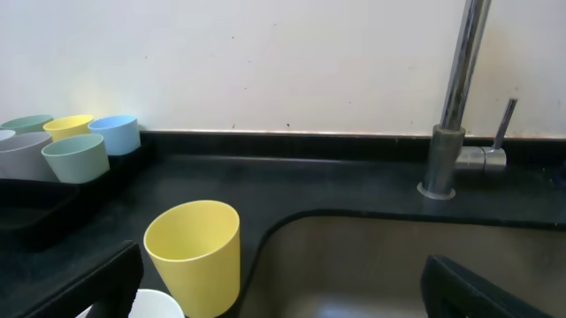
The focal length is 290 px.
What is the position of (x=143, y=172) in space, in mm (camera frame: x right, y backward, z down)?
(-253, -531, 20)

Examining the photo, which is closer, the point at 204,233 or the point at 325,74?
the point at 204,233

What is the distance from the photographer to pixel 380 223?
375mm

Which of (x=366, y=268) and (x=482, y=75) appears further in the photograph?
(x=482, y=75)

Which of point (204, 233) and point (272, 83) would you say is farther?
point (272, 83)

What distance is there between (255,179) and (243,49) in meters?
0.22

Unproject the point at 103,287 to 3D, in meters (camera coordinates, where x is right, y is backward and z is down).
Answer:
(-0.045, -0.073, 0.032)

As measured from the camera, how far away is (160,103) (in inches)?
21.45

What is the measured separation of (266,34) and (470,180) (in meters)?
0.39

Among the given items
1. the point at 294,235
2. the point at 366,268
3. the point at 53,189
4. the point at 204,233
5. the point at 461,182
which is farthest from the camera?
the point at 461,182

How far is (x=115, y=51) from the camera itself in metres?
0.51

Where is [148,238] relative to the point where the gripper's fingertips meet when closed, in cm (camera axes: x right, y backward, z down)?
(-10.8, -13.4, 3.1)

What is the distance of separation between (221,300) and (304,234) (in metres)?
0.14

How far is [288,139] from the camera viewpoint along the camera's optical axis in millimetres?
519

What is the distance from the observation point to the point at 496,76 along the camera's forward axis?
0.44 metres

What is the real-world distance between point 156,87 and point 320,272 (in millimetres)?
435

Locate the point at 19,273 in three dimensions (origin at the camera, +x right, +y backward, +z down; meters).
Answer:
(-0.298, -0.328, 0.127)

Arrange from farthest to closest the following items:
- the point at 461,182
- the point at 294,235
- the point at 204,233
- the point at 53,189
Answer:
the point at 461,182
the point at 53,189
the point at 294,235
the point at 204,233

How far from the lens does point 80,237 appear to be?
380 millimetres

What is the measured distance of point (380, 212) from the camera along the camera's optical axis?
0.39 meters

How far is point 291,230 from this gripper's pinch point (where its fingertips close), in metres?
0.28

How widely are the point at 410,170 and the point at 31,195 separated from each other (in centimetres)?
58.4

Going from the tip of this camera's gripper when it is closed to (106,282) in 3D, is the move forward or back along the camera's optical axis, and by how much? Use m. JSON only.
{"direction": "back", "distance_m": 0.025}

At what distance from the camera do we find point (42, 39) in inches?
20.60

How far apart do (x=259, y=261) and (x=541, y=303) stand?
0.885ft

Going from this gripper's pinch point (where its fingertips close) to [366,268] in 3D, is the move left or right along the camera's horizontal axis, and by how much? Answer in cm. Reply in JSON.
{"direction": "right", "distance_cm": 9.2}

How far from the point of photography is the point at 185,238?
273 millimetres
